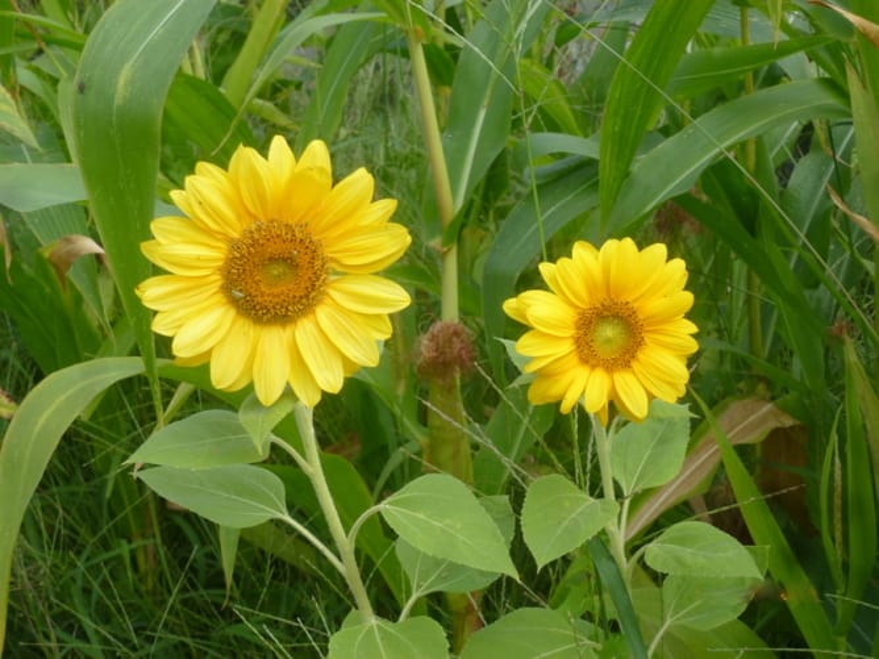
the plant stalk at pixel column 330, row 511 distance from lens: 0.939 metres
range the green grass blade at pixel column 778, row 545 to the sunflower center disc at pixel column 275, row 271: 0.433 metres
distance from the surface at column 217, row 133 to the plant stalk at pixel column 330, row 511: 0.394 metres
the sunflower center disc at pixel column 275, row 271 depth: 0.850 metres
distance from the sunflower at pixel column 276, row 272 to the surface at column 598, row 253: 0.194 metres
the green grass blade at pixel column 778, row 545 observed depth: 1.132 metres
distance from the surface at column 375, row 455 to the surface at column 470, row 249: 0.204 metres
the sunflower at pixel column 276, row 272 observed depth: 0.850 metres
